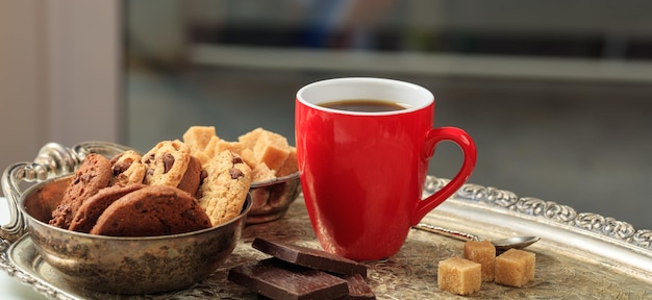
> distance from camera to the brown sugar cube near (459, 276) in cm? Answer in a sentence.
It's roughly 82.7 cm from the lens.
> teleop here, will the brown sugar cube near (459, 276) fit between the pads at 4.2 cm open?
yes
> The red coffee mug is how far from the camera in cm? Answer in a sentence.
The red coffee mug sits about 84.3 cm away.
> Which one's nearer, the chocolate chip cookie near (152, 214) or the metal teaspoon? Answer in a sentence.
That would be the chocolate chip cookie.
